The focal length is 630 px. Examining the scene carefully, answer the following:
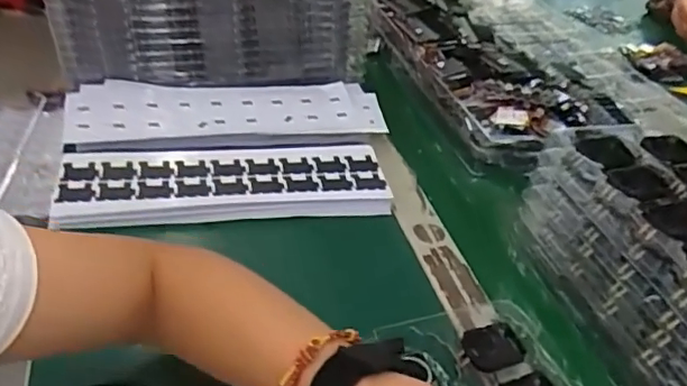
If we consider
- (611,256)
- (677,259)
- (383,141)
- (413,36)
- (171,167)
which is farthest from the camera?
(413,36)

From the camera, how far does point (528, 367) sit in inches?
17.43

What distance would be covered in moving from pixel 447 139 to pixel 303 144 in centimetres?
20.2

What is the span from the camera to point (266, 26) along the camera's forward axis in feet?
2.289

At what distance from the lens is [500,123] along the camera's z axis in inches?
28.22

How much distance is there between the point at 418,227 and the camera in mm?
581

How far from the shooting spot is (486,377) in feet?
1.424

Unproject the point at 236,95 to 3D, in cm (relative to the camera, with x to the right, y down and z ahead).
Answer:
(-11.8, -10.7, 69.8)

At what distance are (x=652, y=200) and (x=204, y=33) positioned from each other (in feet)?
1.524

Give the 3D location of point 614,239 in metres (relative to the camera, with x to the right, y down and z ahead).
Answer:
(0.203, 0.035, 0.472)

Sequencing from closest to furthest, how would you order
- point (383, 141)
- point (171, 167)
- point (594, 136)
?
point (594, 136), point (171, 167), point (383, 141)

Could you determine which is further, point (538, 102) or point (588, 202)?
point (538, 102)

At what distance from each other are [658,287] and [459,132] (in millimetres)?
330

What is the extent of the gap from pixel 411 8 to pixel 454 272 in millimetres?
527

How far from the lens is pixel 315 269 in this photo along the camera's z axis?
1.868ft

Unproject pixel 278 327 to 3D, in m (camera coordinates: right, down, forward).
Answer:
(-0.034, 0.070, 0.331)

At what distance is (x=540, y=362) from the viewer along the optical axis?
447 millimetres

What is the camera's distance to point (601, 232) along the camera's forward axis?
0.486 m

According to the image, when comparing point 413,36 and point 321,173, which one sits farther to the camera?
point 413,36

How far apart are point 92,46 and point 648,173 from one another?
547 mm

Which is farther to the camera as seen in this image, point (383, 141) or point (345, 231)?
point (383, 141)

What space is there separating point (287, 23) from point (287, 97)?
0.084 meters

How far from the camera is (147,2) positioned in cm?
64.7
